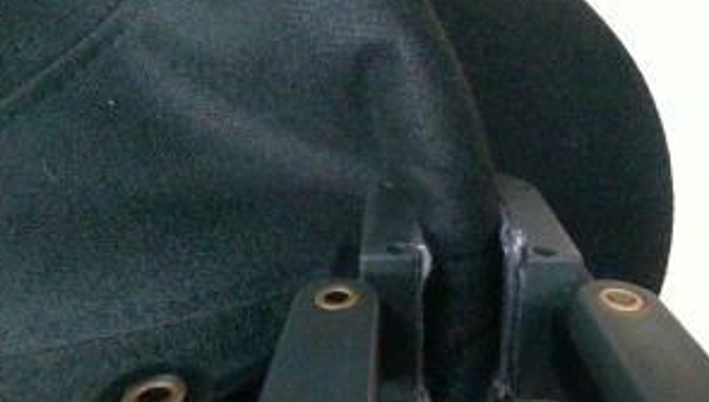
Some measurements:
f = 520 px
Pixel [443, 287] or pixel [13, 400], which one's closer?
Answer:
pixel [443, 287]
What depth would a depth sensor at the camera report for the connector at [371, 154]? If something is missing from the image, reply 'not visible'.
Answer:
not visible
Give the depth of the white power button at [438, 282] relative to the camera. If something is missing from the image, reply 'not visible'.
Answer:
not visible
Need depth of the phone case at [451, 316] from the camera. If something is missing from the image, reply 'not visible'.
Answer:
not visible
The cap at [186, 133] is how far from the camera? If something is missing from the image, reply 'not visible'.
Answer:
around 15 centimeters
